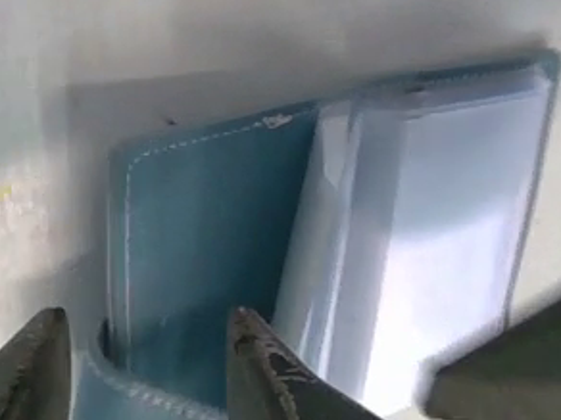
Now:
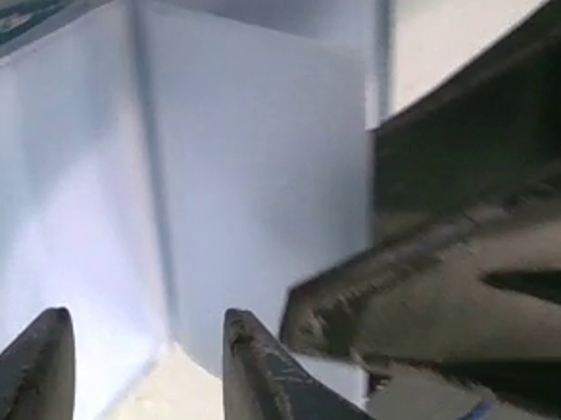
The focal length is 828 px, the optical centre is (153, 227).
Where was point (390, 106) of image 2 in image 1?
[525, 237]
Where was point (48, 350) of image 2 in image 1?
on the gripper
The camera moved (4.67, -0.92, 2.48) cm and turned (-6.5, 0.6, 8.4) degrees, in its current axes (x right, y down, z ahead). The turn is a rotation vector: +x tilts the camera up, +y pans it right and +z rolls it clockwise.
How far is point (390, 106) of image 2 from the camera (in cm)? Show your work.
Same point in image 1: (525, 237)
Lens distortion: small
Corrected for the turn = (525, 237) rotated by (6.5, -0.6, -8.4) degrees = (508, 89)
Shift in x = 508 - 390 = 118 px
Pixels from centre = 508 - 153 = 355 px
Depth = (focal length * move right - pixels from centre * move ahead) / shift = (828 * 4.67 - 355 * 2.48) / 118 = (3866.76 - 880.4) / 118 = 2986.36 / 118 = 25.3 cm
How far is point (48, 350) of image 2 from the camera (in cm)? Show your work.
Same point in image 1: it moves with the camera, so can't triangulate
Estimated depth ~ 12.0 cm
